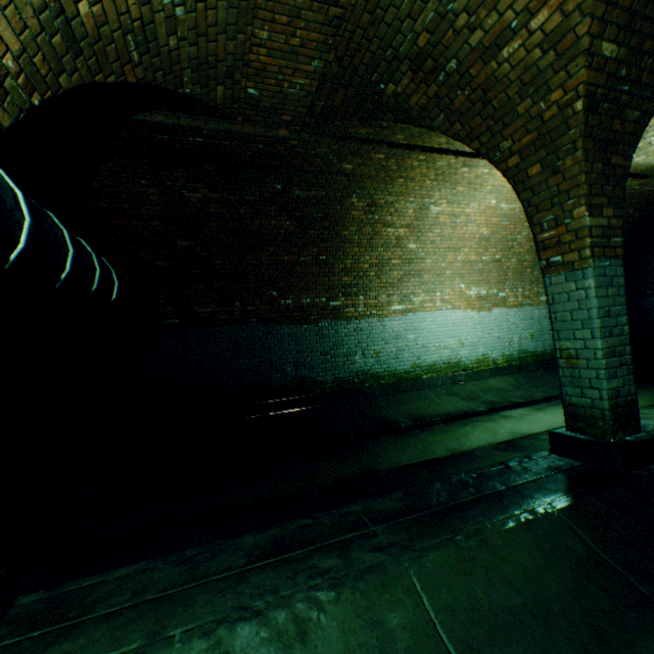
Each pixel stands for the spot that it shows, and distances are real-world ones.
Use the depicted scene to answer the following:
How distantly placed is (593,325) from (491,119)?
2259 millimetres

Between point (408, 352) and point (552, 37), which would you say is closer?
point (552, 37)

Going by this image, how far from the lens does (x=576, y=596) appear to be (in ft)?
6.07

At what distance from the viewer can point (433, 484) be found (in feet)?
9.55

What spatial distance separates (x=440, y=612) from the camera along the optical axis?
174 centimetres

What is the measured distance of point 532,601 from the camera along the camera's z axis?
1.82 m

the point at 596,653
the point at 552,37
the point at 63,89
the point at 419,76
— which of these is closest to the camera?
the point at 596,653

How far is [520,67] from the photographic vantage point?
2875 millimetres

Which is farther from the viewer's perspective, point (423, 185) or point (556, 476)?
point (423, 185)

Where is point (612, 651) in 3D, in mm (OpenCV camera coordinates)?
(1402, 1593, 1605)

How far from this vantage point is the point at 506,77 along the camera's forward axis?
299 centimetres

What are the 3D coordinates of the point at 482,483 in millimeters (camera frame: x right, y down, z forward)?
(1355, 1364, 2844)

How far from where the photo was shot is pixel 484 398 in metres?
7.64

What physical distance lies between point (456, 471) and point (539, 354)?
7391 millimetres

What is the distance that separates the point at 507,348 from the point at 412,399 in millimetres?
3605

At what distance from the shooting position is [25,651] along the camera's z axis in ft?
5.20

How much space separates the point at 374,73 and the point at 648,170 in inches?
278

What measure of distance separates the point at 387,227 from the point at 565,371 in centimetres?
495

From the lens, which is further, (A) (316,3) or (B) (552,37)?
(A) (316,3)

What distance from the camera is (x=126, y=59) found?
107 inches

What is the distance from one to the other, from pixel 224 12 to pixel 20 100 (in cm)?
184

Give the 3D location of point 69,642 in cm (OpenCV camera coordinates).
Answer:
(-127, 156, 161)

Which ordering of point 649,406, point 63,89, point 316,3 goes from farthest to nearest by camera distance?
1. point 649,406
2. point 316,3
3. point 63,89
